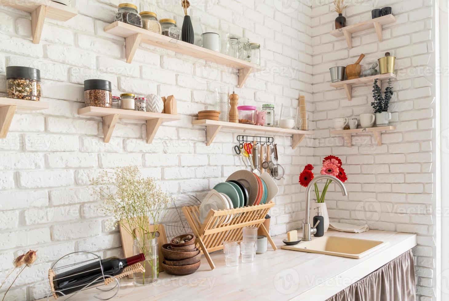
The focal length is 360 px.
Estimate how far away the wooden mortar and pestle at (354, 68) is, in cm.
270.3
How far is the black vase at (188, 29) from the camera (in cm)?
189.6
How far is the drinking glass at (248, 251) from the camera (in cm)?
181.8
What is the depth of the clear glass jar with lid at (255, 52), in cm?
231.6
